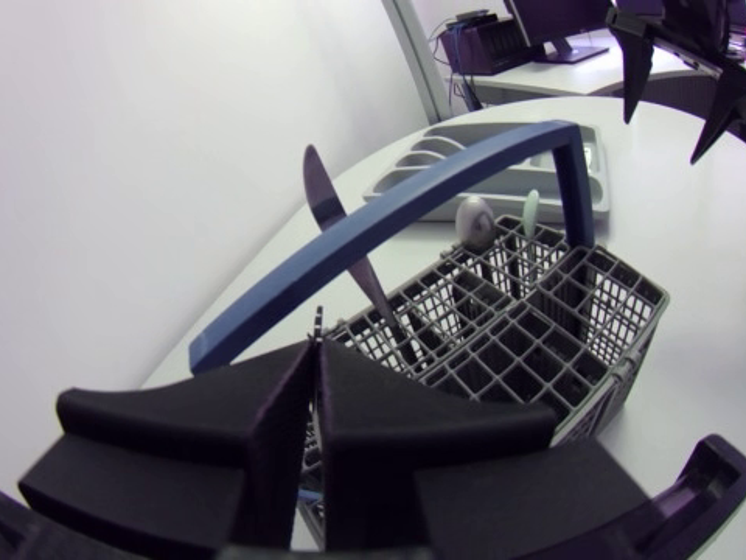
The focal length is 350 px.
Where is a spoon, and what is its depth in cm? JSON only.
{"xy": [471, 218], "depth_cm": 22.6}
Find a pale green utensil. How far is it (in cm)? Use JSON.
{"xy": [529, 210], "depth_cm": 20.7}
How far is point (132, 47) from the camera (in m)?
0.457
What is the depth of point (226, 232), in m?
0.632
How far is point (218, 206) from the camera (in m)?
0.618
